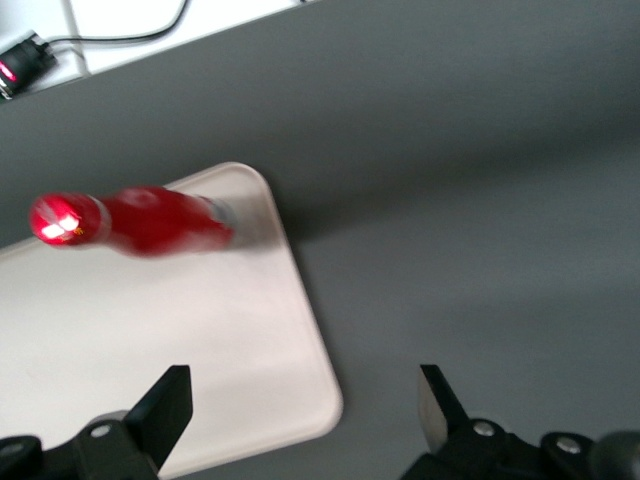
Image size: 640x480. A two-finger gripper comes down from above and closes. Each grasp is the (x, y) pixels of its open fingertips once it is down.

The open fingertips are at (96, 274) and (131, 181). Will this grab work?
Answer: Yes

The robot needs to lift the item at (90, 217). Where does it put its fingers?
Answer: [[111, 268], [114, 177]]

